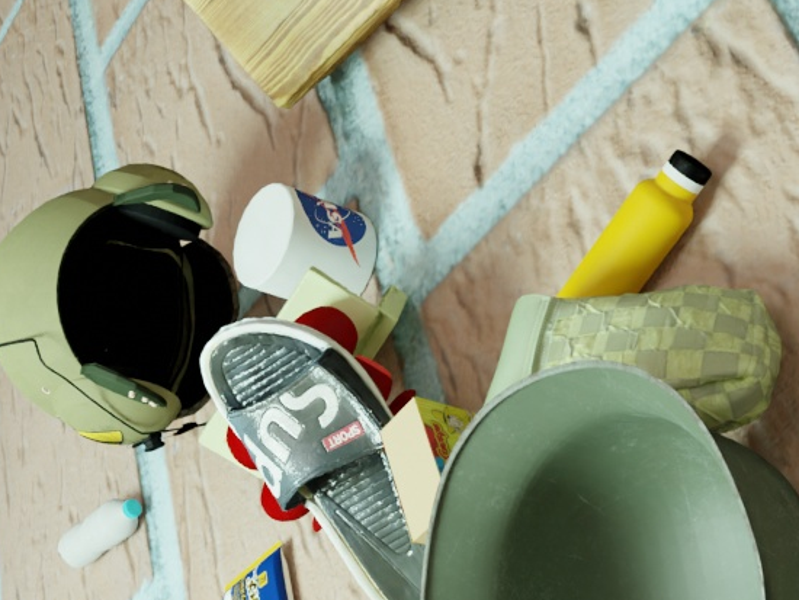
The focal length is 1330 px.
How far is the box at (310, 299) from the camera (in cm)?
110.6
